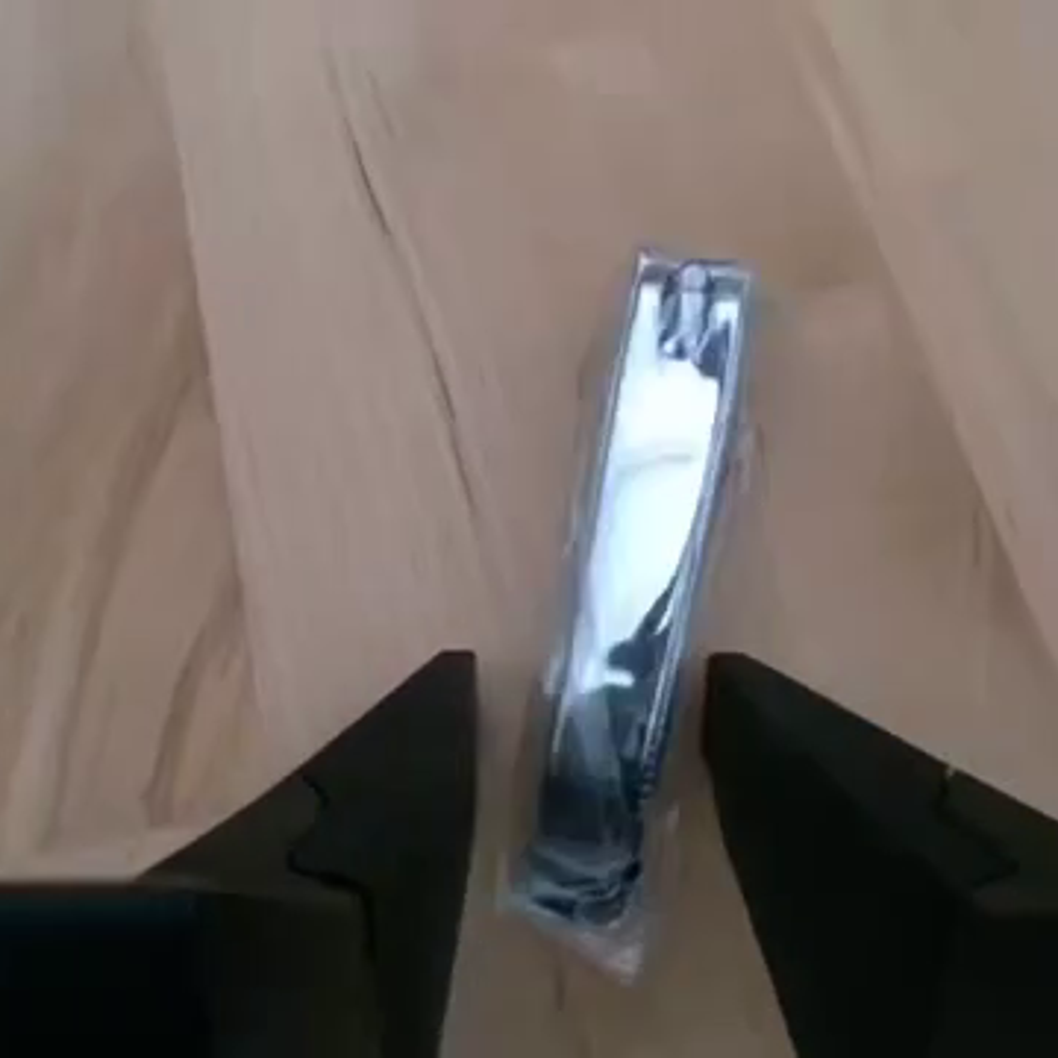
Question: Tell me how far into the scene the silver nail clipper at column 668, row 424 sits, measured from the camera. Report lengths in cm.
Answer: The camera is 10.0 centimetres from the silver nail clipper at column 668, row 424.

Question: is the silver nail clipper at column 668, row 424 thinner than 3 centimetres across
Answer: yes

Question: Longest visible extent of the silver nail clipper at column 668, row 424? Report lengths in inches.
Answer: Roughly 2.8 inches at its longest.

